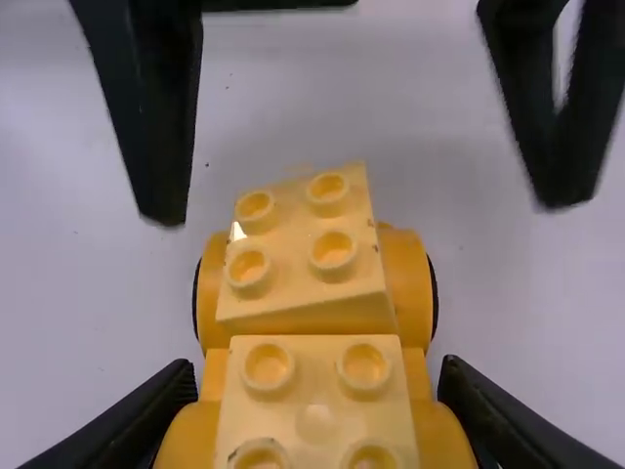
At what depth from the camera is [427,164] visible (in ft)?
0.551

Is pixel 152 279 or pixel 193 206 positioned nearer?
pixel 152 279

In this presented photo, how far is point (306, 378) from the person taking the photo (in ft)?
0.217

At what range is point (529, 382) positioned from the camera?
0.105 metres

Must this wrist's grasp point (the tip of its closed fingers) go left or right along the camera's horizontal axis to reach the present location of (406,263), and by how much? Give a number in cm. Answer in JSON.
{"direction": "right", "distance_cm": 2.2}

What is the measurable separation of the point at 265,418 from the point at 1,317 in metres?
0.108

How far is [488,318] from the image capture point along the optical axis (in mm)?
118

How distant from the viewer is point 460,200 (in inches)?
6.01

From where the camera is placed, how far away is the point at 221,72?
22.8cm

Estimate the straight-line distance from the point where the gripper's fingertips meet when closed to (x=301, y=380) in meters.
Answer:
0.031

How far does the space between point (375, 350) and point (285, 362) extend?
1.6 cm

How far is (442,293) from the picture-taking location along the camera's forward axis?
0.124 meters

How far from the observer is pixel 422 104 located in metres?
0.202

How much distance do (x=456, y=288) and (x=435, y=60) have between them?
6.76 inches

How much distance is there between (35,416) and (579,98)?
0.151 metres

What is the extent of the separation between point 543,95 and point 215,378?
0.336 feet

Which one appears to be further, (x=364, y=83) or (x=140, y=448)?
(x=364, y=83)

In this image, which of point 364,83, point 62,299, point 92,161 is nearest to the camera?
point 62,299

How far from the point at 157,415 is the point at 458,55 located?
10.07 inches

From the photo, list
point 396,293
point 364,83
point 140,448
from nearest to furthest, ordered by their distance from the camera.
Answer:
point 140,448, point 396,293, point 364,83

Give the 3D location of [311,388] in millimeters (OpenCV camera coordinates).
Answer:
(0, 25, 65)

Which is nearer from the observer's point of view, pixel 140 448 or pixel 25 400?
pixel 140 448

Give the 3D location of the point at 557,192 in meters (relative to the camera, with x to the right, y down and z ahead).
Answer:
(0.055, -0.010, 0.086)

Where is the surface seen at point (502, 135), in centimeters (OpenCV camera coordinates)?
(9.1, -5.0, 18.3)

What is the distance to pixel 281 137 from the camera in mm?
183

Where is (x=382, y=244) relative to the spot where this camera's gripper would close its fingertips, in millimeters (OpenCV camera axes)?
(16, -33, 1)

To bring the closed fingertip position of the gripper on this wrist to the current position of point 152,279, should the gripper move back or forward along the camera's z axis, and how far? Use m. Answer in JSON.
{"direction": "forward", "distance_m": 0.034}
